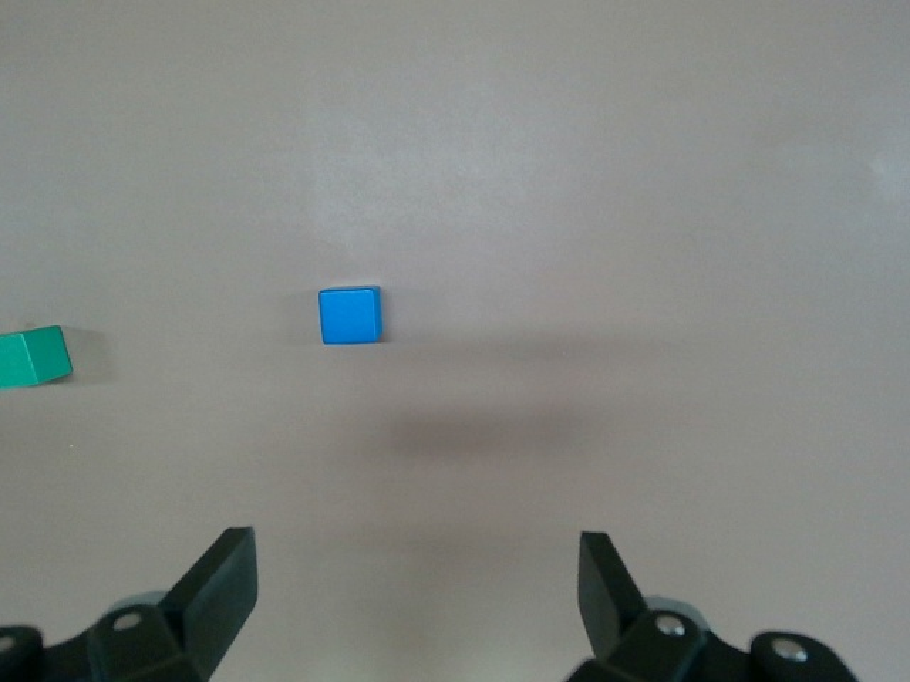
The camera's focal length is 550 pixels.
<question>A tray lid slides in from the camera's right side. Which is hidden first: the green cube @ (x=33, y=355) or the blue cube @ (x=351, y=309)?</question>
<answer>The blue cube</answer>
<question>Panning which way, left or right, would be sensible if you want the green cube @ (x=33, y=355) centred in the shot?</question>
<answer>Left</answer>
